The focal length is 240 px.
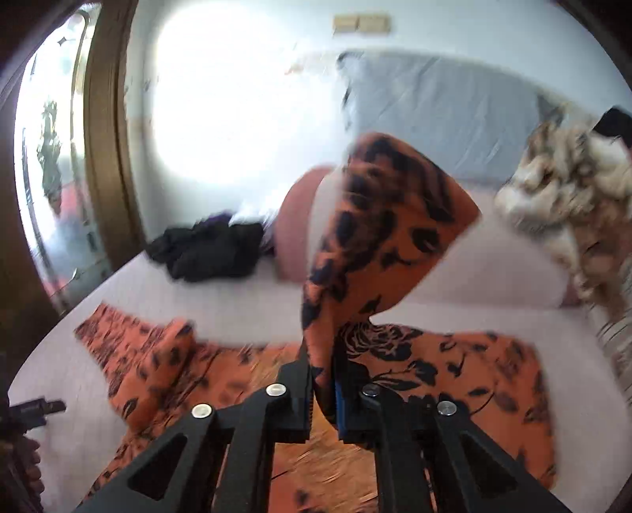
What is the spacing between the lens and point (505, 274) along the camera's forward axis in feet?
1.363

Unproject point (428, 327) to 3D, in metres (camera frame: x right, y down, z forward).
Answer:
(0.190, 0.088, 0.389)

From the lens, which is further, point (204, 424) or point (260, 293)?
point (260, 293)

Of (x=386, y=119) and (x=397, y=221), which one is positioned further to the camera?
(x=386, y=119)

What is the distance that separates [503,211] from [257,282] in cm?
56.5

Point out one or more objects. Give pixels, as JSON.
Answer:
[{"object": "orange floral garment", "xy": [379, 241]}]

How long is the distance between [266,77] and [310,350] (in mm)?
893

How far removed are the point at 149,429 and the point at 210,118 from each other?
986mm

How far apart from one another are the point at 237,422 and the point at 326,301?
0.055 m

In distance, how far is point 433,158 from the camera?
19.49 inches

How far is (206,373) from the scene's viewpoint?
29.8cm

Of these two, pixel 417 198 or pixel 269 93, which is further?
pixel 269 93

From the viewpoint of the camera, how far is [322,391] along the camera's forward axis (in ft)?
0.281

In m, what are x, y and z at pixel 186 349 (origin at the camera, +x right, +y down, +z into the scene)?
(-0.191, 0.102, 0.299)

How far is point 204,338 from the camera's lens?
1.227 feet

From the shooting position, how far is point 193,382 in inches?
11.03

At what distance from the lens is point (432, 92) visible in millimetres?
433

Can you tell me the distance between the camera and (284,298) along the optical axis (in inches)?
19.01
